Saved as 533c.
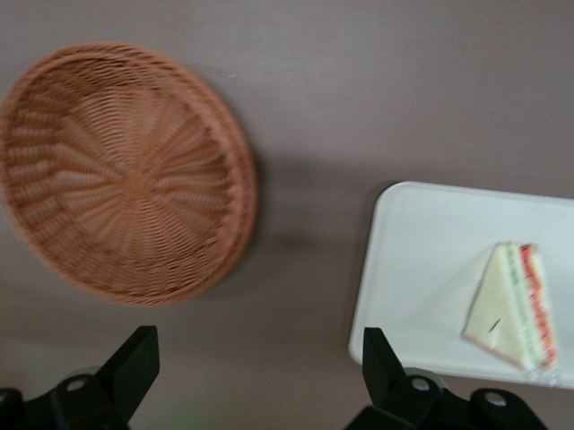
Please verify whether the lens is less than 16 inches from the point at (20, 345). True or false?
false

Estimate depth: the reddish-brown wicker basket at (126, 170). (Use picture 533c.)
16.4 inches

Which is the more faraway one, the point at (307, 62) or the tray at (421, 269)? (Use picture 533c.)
the tray at (421, 269)

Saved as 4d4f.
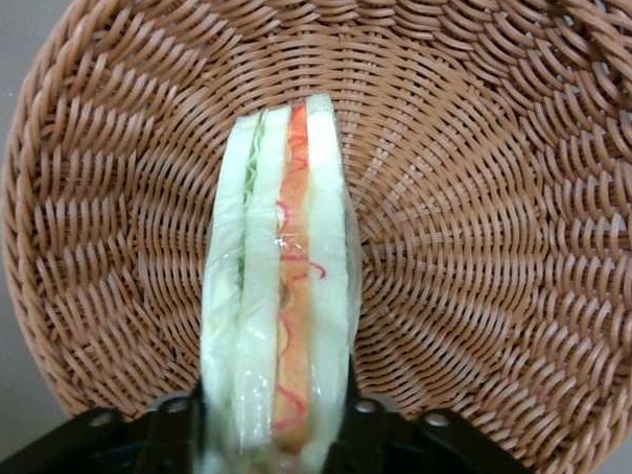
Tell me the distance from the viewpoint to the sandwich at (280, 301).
5.1 inches

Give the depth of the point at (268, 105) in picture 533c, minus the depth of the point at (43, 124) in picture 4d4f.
8.9 inches

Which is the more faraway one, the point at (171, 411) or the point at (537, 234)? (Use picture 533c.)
the point at (171, 411)

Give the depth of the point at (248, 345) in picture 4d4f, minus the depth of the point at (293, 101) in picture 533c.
-10.7 inches

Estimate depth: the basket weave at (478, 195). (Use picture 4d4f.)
7.8 inches

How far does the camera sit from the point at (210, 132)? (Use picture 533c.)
15.3 inches

